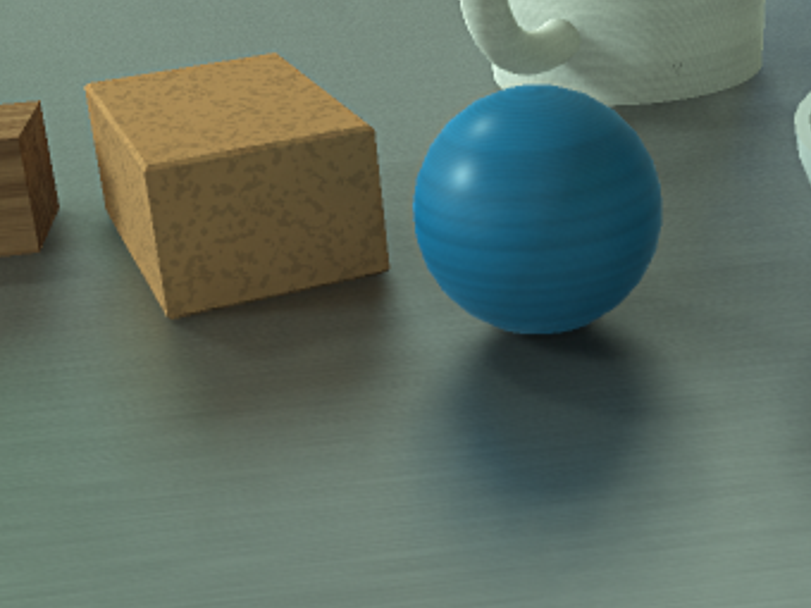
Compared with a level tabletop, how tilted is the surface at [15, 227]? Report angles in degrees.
around 90°

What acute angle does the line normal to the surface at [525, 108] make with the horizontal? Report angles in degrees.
around 73°

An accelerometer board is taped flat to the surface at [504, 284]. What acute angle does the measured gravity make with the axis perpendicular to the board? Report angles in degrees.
around 75°

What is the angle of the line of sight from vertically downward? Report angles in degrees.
around 67°

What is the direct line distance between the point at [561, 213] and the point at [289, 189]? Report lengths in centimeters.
around 6.0cm

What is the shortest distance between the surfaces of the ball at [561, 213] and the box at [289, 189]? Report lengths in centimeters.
around 1.9cm

